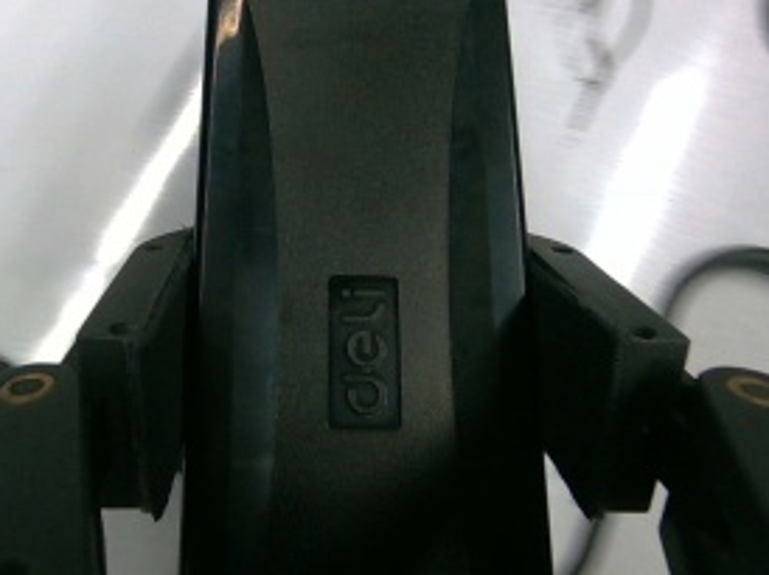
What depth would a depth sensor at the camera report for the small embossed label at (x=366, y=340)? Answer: 0.077 meters
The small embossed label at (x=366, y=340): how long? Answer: 0.019 meters
